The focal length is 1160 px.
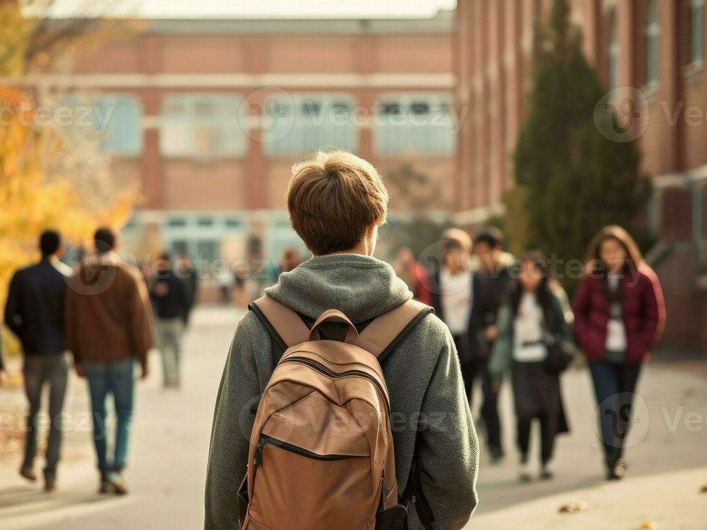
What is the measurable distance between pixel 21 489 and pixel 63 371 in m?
0.97

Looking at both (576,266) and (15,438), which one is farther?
(576,266)

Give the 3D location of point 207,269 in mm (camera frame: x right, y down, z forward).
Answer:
(-6661, 198, 53023)

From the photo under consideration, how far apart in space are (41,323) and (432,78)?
47465 millimetres

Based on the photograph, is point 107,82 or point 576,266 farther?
point 107,82

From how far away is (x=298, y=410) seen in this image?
2649 mm

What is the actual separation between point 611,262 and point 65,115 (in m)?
16.4

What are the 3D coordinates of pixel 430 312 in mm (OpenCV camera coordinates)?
(191, 118, 2907)

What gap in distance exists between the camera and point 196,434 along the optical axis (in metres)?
12.0

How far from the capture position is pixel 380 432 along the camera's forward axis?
105 inches

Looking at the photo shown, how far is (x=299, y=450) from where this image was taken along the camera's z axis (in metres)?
2.61

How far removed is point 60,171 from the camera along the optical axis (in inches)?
1208

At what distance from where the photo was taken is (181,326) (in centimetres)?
1685

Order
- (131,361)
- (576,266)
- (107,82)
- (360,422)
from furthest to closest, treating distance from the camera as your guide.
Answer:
(107,82)
(576,266)
(131,361)
(360,422)

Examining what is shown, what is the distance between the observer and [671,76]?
21.1 m

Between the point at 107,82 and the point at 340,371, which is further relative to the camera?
the point at 107,82

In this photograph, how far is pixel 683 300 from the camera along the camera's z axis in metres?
20.4

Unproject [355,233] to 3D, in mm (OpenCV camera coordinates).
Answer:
(5, -79, 2920)

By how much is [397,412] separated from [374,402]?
23 cm

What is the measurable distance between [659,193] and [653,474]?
1302 cm

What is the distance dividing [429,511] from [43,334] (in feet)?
20.8

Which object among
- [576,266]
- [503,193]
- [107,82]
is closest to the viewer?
[576,266]

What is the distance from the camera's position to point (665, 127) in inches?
850
